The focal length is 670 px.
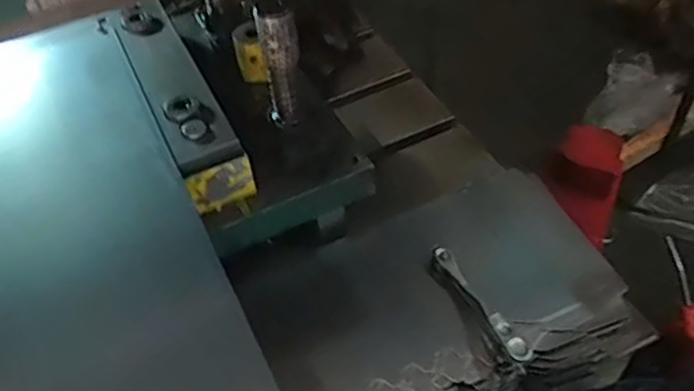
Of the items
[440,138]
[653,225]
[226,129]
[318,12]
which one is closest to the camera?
[226,129]

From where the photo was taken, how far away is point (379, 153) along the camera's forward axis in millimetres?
1058

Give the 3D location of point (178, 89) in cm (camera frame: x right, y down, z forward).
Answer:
(-18.3, -11.5, 73.1)

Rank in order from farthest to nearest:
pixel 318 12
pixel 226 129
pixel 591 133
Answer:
pixel 591 133 > pixel 318 12 > pixel 226 129

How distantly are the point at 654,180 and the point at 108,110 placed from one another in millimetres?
2066

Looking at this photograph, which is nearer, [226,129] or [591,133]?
[226,129]

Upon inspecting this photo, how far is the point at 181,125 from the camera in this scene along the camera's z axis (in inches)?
27.32

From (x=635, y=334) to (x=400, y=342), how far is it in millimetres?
332

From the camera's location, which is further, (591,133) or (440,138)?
(591,133)

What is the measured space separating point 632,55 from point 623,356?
211.6 centimetres

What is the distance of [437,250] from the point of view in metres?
0.748

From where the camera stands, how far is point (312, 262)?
0.771 meters

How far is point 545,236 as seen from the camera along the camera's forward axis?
0.751 m

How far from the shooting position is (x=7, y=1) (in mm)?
360

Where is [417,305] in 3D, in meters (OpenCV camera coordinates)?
(0.077, 0.121, 0.735)

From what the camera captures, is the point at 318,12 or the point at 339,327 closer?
the point at 339,327

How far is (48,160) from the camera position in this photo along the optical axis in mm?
697

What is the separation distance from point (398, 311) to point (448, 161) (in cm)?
42.4

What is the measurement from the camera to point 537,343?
2.342 feet

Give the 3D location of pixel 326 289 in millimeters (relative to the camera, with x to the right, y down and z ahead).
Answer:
(-24, 107, 761)

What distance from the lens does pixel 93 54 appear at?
30.60 inches

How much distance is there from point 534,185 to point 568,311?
6.30 inches

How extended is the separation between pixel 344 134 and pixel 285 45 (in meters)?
0.164
